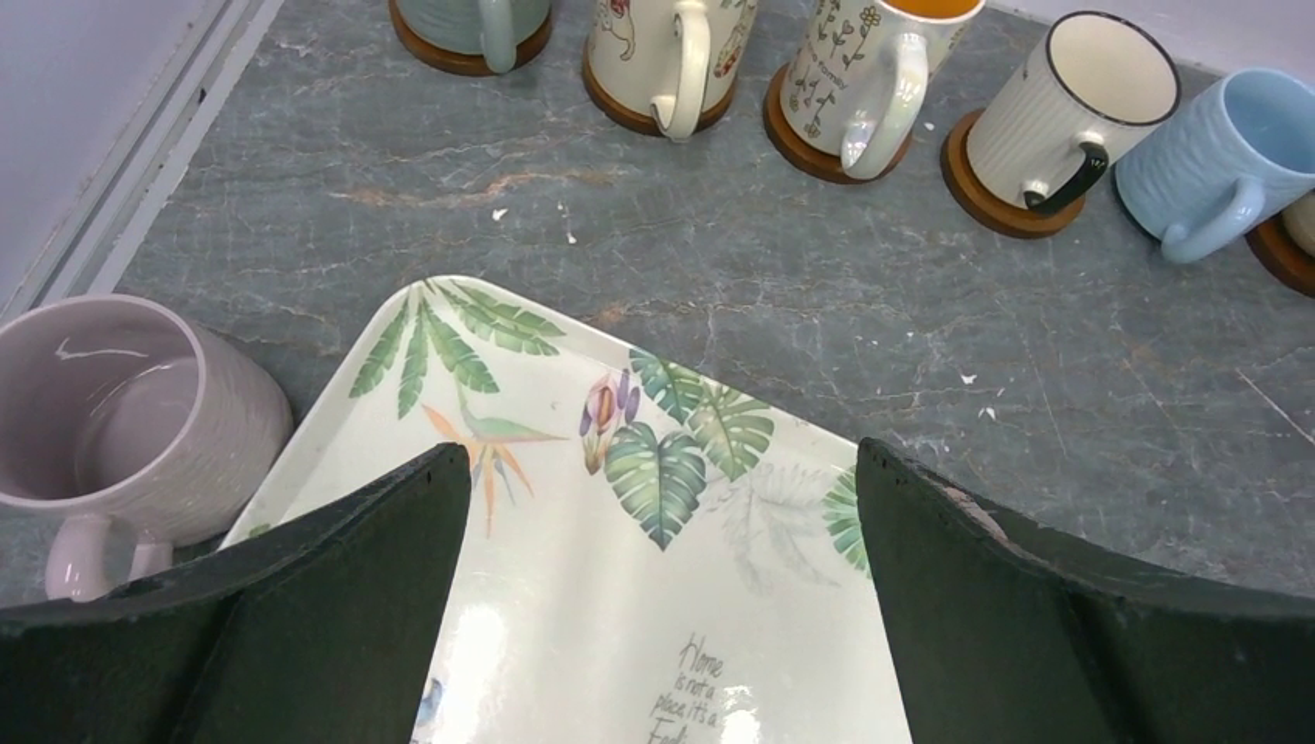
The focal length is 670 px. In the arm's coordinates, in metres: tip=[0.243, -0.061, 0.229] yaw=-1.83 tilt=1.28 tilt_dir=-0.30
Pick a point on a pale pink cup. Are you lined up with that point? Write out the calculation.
Pale pink cup: pixel (143, 414)
Where the gripper would land, going straight down: (597, 568)
Offset right in the picture ≈ -0.233 m
Offset up in the picture ≈ 0.072 m
Picture right, in the arm's axes = (cos(yaw), sin(yaw)) = (cos(-1.83), sin(-1.83)) = (-0.256, -0.967)
Picture up, in the arm's axes = (-sin(yaw), cos(yaw)) = (0.967, -0.256)
Move = offset right × picture right + offset up × picture up = -0.233 × (-0.256, -0.967) + 0.072 × (0.967, -0.256) = (0.129, 0.207) m
New position = tip + move = (0.243, -0.061) + (0.129, 0.207) = (0.372, 0.146) m
Length of the move = √(0.129² + 0.207²) = 0.244 m
Lined up (within 0.02 m)? 0.244 ≥ 0.02, so no
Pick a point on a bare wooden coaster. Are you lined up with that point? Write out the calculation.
Bare wooden coaster: pixel (1028, 225)
Where the gripper would land, going straight down: (597, 568)
Offset right in the picture ≈ 0.293 m
Offset up in the picture ≈ 0.235 m
Picture right, in the arm's axes = (cos(yaw), sin(yaw)) = (cos(-1.83), sin(-1.83)) = (-0.256, -0.967)
Picture up, in the arm's axes = (-sin(yaw), cos(yaw)) = (0.967, -0.256)
Move = offset right × picture right + offset up × picture up = 0.293 × (-0.256, -0.967) + 0.235 × (0.967, -0.256) = (0.152, -0.343) m
New position = tip + move = (0.243, -0.061) + (0.152, -0.343) = (0.395, -0.404) m
Length of the move = √(0.152² + (-0.343)²) = 0.375 m
Lined up (within 0.02 m)? 0.375 ≥ 0.02, so no
